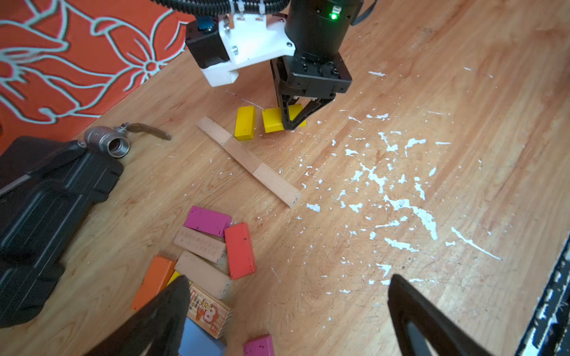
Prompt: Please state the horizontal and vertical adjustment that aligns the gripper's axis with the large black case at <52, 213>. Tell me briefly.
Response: It's 33.8 cm to the left and 9.0 cm down.

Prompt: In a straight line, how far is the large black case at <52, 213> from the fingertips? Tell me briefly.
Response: The gap is 38.8 cm.

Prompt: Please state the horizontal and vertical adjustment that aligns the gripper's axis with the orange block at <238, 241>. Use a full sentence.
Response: Move the gripper 6.5 cm to the left and 10.5 cm down.

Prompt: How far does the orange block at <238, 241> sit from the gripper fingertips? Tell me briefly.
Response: roughly 18.0 cm

